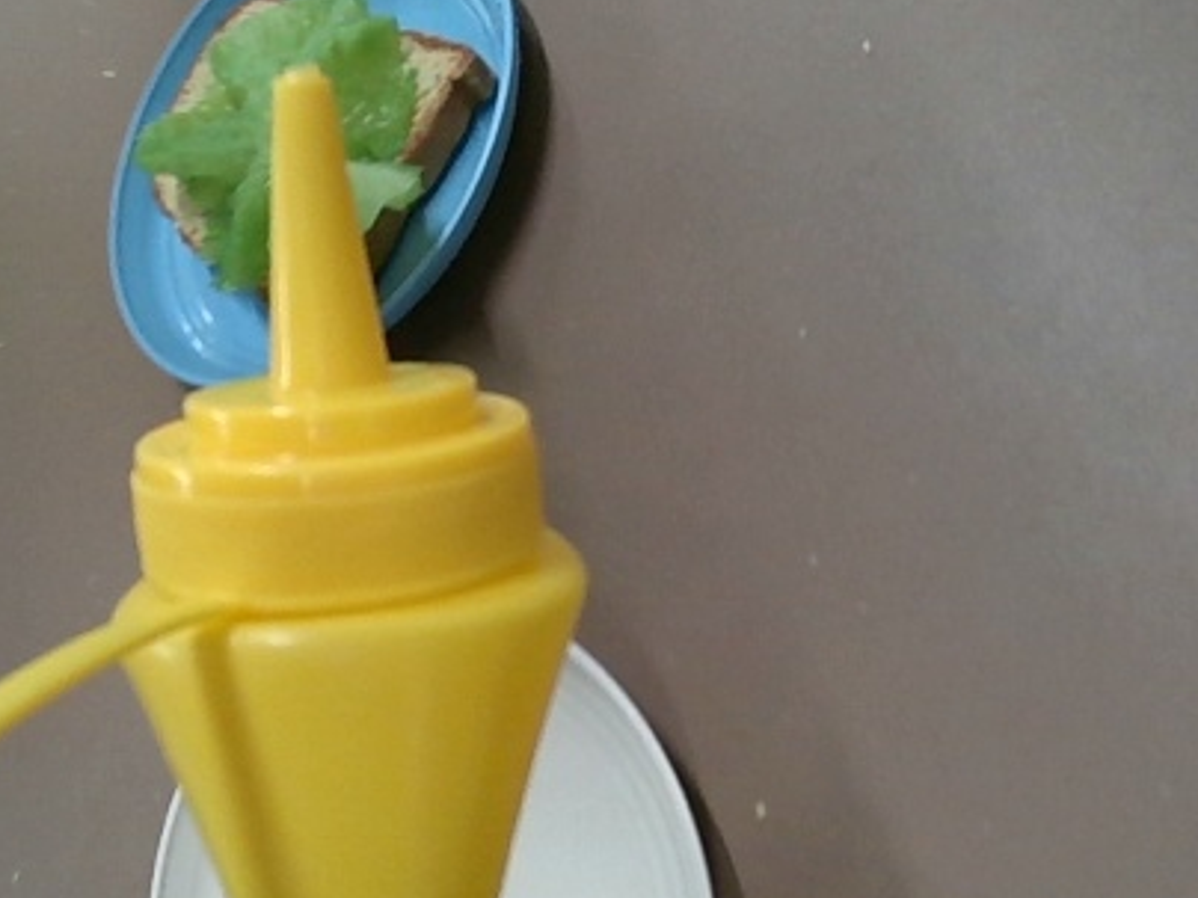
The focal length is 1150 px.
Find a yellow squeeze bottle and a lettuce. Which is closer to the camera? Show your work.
Yellow squeeze bottle: at (345, 502), depth ≈ 9.0 cm
Lettuce: at (212, 140), depth ≈ 42.0 cm
Comparison: 9.0 < 42.0
Closer: yellow squeeze bottle
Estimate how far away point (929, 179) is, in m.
0.310
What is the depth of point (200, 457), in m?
0.093
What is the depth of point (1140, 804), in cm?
25.0
